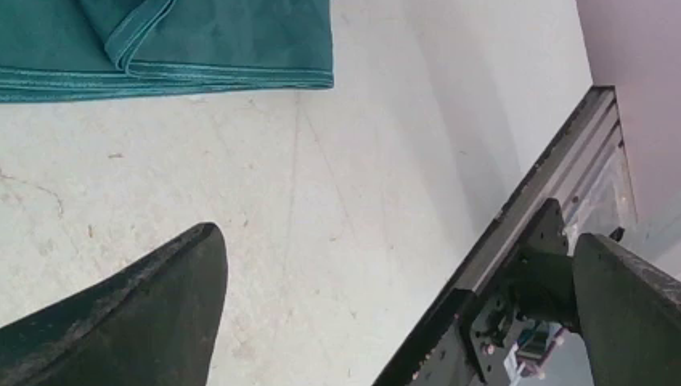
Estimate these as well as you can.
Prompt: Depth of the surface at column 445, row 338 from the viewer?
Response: ~56.3 cm

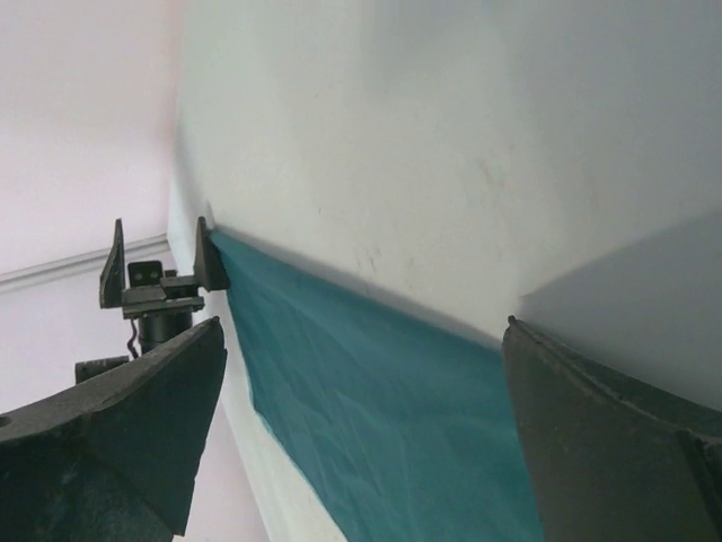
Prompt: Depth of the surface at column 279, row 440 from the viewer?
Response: ~54.1 cm

